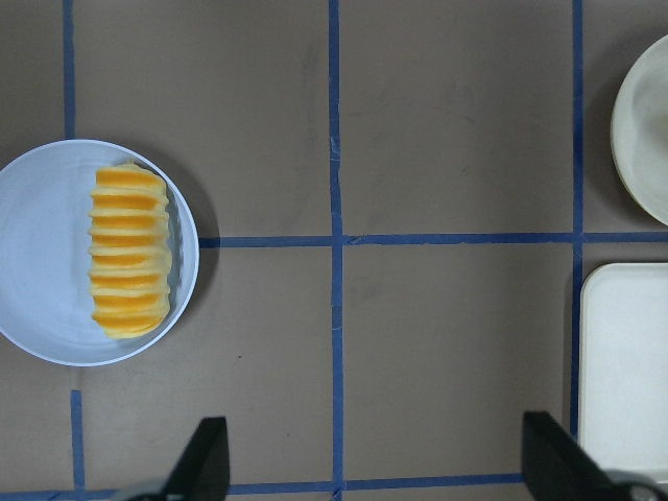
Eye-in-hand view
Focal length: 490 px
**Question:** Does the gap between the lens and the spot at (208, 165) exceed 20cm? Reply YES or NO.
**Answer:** YES

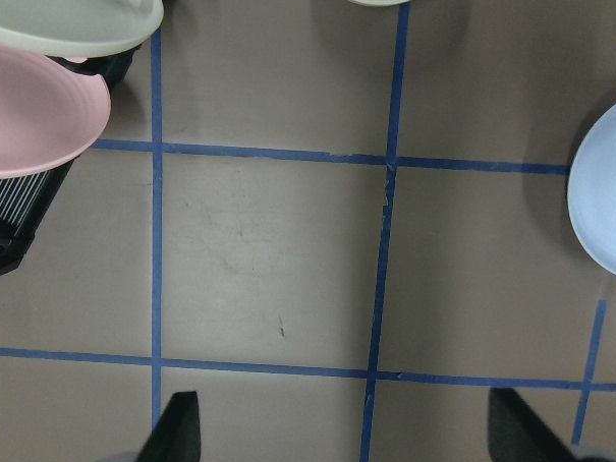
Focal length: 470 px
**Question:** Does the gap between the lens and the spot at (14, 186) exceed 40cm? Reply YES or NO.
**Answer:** YES

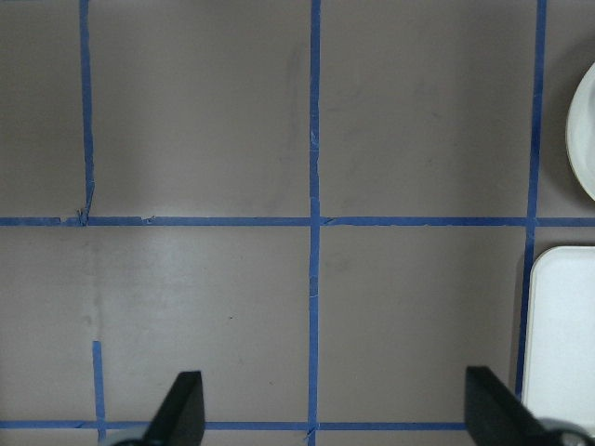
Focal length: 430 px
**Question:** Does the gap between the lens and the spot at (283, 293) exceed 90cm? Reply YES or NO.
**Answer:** NO

